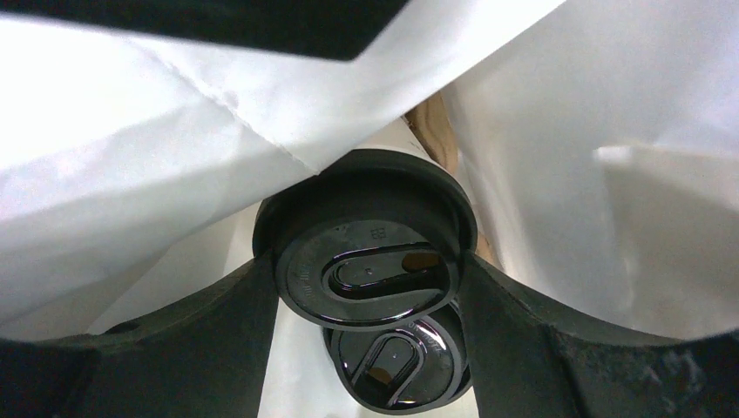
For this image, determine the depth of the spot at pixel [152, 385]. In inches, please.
2.5 inches.
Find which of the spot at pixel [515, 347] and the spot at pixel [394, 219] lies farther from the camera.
The spot at pixel [394, 219].
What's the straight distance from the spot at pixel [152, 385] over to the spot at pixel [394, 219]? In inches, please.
3.2 inches.
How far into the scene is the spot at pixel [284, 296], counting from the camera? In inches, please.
5.5 inches.
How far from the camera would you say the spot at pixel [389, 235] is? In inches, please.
5.0 inches.
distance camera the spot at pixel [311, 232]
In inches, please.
4.9 inches.
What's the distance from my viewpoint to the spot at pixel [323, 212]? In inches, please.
4.9 inches.
